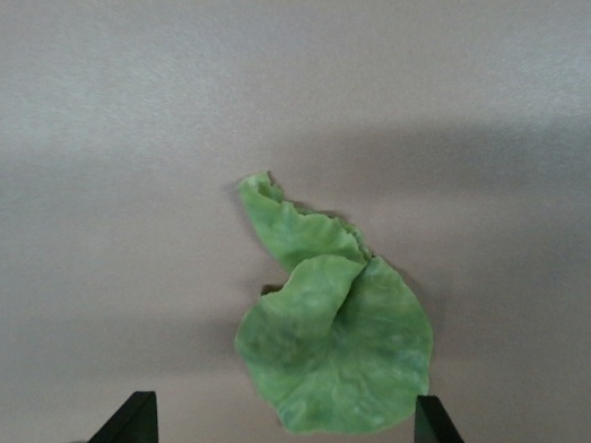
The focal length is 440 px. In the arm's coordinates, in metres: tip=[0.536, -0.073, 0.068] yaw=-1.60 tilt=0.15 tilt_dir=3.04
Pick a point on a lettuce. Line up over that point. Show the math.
Lettuce: at (335, 347)
Going straight down, the gripper lands at: (294, 350)
Error right in the image ≈ 0.021 m
Error up in the image ≈ -0.004 m
Image right, in the arm's axes = (cos(yaw), sin(yaw)) = (cos(-1.60), sin(-1.60)) = (-0.029, -1.000)
Image up, in the arm's axes = (-sin(yaw), cos(yaw)) = (1.000, -0.029)
Move = error right × image right + error up × image up = 0.021 × (-0.029, -1.000) + (-0.004) × (1.000, -0.029) = (-0.005, -0.021) m
Target = tip + move = (0.536, -0.073) + (-0.005, -0.021) = (0.531, -0.094) m
Length of the move = √((-0.005)² + (-0.021)²) = 0.022 m
Lined up to begin with (within 0.02 m)? 0.022 ≥ 0.02, so no
